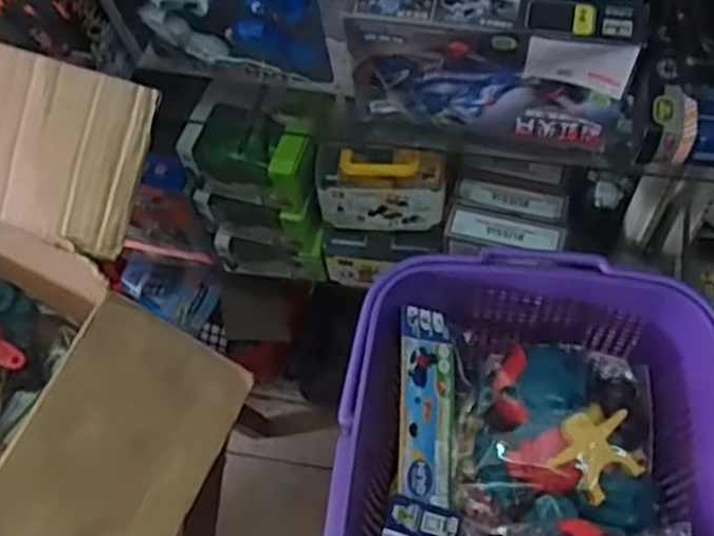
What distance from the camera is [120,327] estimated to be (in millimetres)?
602

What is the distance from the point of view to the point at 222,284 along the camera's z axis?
1.236 meters

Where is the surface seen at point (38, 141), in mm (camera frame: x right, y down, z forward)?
(-250, -100, 621)

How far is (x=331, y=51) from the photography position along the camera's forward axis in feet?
2.177

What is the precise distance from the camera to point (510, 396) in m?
0.664

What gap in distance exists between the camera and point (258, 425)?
149.2 cm

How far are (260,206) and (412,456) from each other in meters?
0.377

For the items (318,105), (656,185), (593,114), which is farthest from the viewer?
(656,185)

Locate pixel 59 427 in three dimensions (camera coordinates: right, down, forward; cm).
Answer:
(-21.7, 11.6, 57.5)

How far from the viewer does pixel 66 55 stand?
687 millimetres

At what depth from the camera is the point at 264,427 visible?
4.913 ft

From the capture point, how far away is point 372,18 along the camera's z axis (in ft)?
1.941

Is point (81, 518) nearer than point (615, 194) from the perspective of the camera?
Yes

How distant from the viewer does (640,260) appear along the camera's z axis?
134.3 cm

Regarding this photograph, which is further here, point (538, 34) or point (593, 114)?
point (593, 114)

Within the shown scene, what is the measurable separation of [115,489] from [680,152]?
487 millimetres

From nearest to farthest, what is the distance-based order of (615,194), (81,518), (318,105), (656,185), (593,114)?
(81,518) → (593,114) → (318,105) → (656,185) → (615,194)

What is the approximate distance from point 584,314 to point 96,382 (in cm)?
95.8

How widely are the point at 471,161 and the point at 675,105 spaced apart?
0.366 metres

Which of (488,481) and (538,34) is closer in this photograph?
(538,34)

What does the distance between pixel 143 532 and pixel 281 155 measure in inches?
15.81

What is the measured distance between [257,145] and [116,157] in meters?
0.247

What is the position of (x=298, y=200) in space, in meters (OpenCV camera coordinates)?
(-0.065, -0.075, 0.872)
